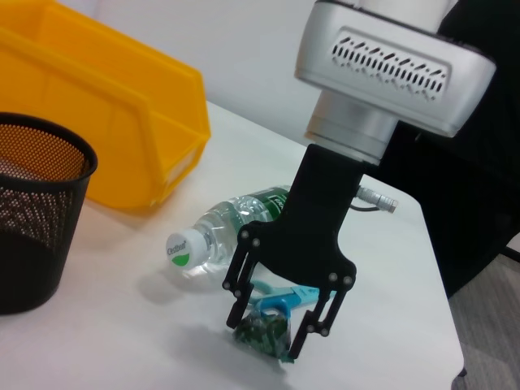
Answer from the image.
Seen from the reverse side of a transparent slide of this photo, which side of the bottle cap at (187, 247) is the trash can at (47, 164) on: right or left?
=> Right
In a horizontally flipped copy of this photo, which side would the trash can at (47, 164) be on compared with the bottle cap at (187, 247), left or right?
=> Right
